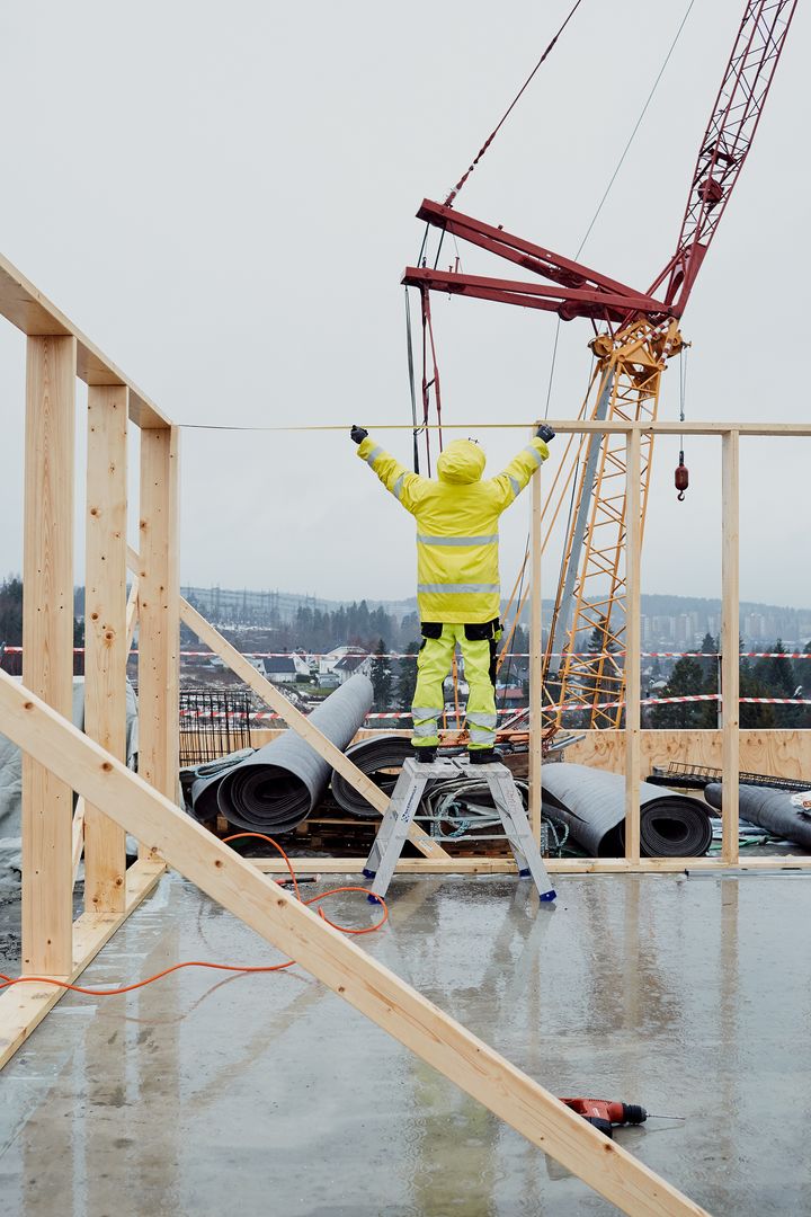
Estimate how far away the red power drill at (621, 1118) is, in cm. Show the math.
Opposite edges: (564, 1105), (683, 1120)
True span ≈ 35.0 cm
Span in the image = √((683 − 564)² + (1120 − 1105)²) = 120 px
Focal length ≈ 1010 px
Depth = focal length × true span / span in the image = 1010 × 35.0 / 120 = 294.6 cm
